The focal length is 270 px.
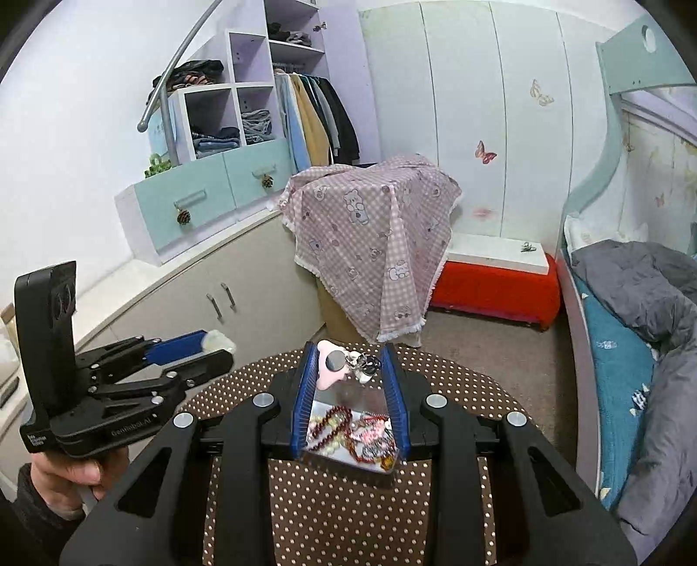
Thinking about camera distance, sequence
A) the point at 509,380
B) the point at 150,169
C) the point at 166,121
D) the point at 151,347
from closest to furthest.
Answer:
the point at 151,347 < the point at 166,121 < the point at 150,169 < the point at 509,380

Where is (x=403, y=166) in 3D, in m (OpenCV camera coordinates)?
(0.272, -0.570, 1.201)

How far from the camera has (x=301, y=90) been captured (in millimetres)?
1021

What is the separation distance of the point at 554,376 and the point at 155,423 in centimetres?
142.5

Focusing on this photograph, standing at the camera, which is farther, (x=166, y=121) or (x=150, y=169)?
(x=150, y=169)

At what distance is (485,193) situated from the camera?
4.294 feet

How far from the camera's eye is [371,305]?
1.100 meters

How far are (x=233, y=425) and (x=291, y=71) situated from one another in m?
1.735

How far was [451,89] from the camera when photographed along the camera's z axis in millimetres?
1079

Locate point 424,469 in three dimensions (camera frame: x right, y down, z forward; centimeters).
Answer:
(8.5, 20.6, 23.8)

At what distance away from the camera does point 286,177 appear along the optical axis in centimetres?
113.2

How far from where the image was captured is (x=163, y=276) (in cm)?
66.1

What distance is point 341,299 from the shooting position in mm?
1188

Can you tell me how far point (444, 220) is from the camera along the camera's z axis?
48.97 inches

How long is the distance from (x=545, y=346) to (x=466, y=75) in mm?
1481

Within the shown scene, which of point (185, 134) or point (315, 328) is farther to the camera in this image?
point (315, 328)

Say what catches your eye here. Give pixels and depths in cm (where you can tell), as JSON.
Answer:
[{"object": "light pink charm", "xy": [333, 363], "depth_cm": 12.6}, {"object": "box", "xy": [348, 456]}]

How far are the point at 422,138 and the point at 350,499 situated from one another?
5.157 feet
